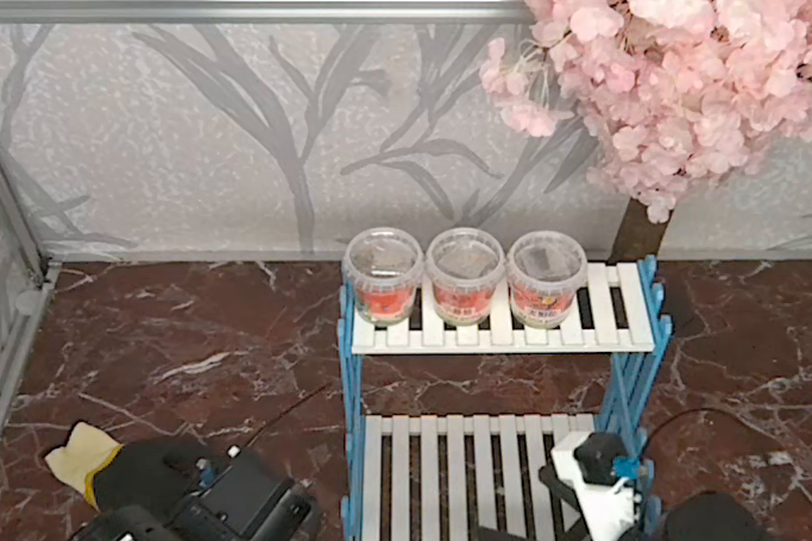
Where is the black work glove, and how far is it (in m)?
(86, 452), 1.020 m
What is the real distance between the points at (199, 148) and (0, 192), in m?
0.264
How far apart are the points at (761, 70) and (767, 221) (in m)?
0.563
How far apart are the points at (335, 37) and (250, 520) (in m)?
0.650
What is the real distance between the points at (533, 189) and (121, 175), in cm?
55.3
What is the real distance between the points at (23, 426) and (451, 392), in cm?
52.2
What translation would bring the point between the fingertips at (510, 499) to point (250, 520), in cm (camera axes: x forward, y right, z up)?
-18.2, -18.9, 2.1
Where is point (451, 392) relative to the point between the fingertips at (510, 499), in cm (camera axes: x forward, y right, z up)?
34.0, -3.6, 6.9
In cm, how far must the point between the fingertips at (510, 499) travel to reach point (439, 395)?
35.2
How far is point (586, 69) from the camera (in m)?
0.770
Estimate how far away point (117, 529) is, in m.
0.518
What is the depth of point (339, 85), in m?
1.065
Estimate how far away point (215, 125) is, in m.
1.107
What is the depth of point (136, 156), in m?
1.142
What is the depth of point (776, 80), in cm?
73.3
